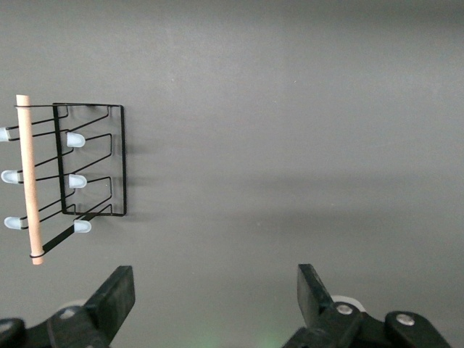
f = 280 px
1. Along the line the hand is pointing, how far ahead of the fingertips does the wooden rod near (30, 181) lie, in centimetres? Just the number.
23.7
2. Say the move that gets the fingers lined up with the wooden rod near (30, 181). Answer in centimetres.
left: 28.2, up: 3.5
